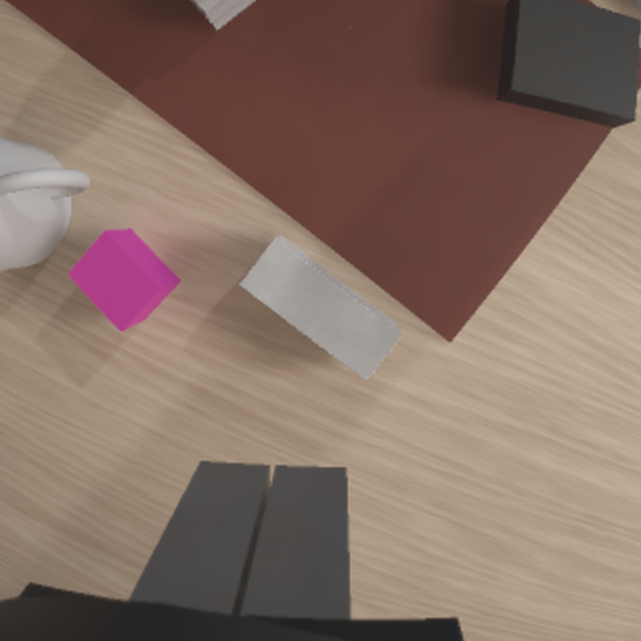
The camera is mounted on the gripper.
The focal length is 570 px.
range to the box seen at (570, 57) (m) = 0.29
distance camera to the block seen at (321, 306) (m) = 0.31
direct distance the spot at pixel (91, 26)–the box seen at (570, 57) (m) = 0.30
